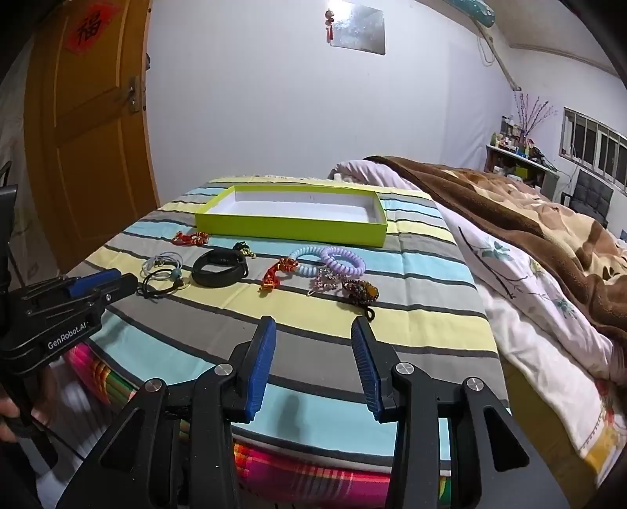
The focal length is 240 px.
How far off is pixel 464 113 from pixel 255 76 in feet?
5.559

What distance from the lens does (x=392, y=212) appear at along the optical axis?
1.384 ft

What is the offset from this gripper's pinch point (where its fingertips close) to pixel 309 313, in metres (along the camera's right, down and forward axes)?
(-0.003, 0.010, 0.090)

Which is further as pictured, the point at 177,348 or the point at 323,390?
the point at 177,348

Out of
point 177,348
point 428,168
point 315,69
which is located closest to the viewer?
point 177,348

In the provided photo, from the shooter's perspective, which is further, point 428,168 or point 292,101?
point 292,101

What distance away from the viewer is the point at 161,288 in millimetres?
237

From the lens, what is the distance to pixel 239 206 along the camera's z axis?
0.436 metres

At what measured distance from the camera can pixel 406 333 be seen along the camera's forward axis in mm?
197

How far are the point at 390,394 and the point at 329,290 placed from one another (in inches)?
7.05

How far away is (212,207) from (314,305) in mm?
266

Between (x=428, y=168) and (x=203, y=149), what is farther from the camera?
(x=203, y=149)

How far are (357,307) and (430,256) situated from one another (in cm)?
14.2

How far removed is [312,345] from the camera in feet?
0.615

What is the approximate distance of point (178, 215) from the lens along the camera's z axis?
405 mm

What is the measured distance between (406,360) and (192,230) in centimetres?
34.8

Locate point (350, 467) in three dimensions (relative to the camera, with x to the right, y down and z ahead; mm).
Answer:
(23, 121, 103)

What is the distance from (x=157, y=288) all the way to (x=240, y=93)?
1308 mm

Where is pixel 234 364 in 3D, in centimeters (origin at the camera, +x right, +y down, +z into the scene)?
(-2.9, 3.8, 8.1)

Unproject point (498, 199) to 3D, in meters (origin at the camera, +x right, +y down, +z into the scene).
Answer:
(0.658, -0.226, 0.639)

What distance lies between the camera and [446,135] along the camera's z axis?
154.3 centimetres

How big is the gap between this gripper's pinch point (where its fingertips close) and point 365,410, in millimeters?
73

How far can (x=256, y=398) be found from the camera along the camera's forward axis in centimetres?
7.2

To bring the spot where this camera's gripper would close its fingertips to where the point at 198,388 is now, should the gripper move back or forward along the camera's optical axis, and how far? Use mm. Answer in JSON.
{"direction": "back", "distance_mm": 64}

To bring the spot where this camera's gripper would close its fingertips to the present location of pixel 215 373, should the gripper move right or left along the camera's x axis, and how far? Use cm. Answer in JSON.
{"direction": "left", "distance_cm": 3.5}

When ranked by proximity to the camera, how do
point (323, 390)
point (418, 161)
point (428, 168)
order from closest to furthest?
point (323, 390) → point (428, 168) → point (418, 161)

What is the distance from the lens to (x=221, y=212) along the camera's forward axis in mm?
409
